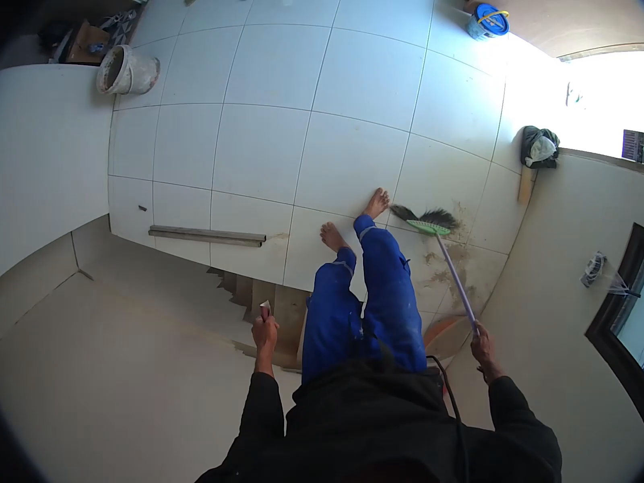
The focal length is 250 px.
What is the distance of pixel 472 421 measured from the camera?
1.251m

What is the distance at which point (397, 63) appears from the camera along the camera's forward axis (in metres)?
0.993

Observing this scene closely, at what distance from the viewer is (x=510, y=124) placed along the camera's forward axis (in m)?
0.994

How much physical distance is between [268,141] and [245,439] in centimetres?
126.9

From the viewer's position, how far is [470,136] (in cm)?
106.3

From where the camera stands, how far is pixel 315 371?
48.6cm

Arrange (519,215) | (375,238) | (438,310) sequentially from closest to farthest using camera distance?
(375,238) < (519,215) < (438,310)

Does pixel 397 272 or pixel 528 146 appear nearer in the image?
pixel 397 272

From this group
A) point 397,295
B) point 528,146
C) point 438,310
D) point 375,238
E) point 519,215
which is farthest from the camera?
point 438,310

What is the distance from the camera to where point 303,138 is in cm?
119.1

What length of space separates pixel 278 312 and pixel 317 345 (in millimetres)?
1354

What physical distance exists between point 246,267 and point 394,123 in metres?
1.178

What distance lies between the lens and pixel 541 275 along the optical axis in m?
0.890

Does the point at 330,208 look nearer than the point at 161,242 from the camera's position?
Yes

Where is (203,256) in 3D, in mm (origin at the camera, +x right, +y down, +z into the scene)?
(-798, 98, 1528)

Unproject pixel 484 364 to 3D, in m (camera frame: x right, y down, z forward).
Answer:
(0.441, 0.344, 0.513)

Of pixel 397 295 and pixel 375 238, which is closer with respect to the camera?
pixel 397 295

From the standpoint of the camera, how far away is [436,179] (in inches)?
46.27

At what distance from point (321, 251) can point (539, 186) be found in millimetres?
1412

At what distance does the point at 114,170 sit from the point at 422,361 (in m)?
2.309

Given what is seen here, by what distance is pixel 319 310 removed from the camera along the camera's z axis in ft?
2.285

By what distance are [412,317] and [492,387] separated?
11.62 inches

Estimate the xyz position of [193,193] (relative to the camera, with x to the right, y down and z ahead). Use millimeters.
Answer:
(-807, -295, 1384)
